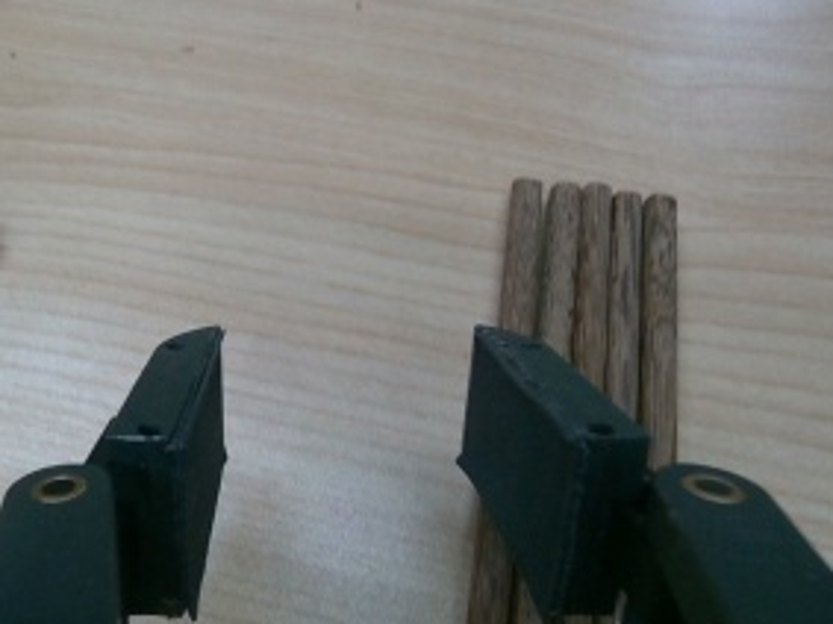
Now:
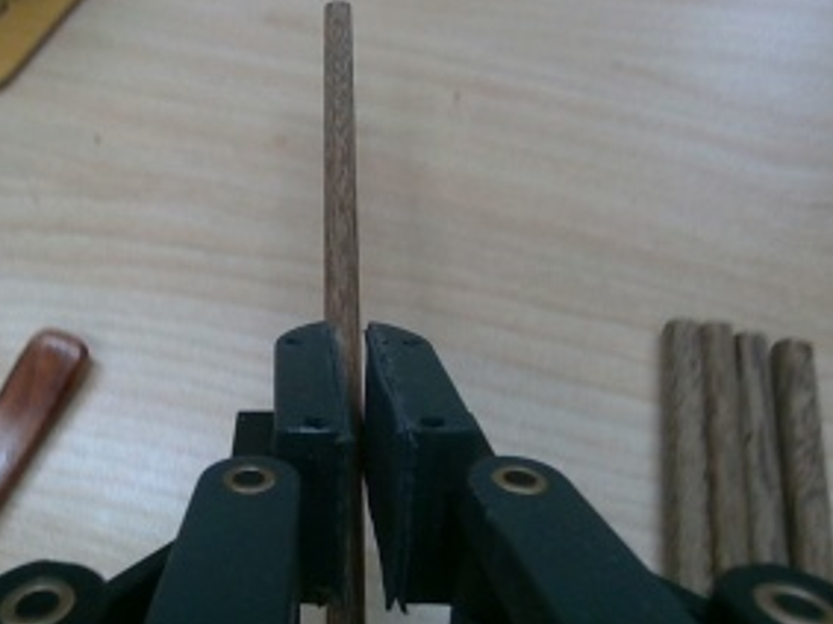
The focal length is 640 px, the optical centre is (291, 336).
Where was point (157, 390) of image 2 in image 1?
[57, 266]
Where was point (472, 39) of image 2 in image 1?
out of view
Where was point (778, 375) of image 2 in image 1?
[644, 225]
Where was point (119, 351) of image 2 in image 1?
[23, 235]
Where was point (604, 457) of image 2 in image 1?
[475, 305]
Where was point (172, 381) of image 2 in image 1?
[72, 258]
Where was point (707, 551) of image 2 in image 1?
hidden
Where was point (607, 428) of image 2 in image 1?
[480, 280]
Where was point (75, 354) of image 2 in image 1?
out of view
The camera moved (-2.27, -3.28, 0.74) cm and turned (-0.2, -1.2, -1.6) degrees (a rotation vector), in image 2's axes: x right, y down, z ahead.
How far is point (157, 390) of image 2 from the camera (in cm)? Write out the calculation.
Same point in image 1: (57, 266)
Lens distortion: small
Corrected for the turn = (57, 266) rotated by (0.2, 1.2, 1.6) degrees = (74, 258)
Disparity in y = 258 - 390 = -132 px
Pixels from centre = 258 - 336 = -78 px
Depth = (focal length × move down - pixels from centre × move ahead) / disparity = (640 × (-3.28) - (-78) × 0.74) / (-132) = (-2099.2 - (-57.72)) / (-132) = -2041.48 / (-132) = 15.5 cm
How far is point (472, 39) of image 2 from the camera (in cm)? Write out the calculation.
Same point in image 1: out of view, so can't triangulate
Depth by eye ≈ 21.3 cm
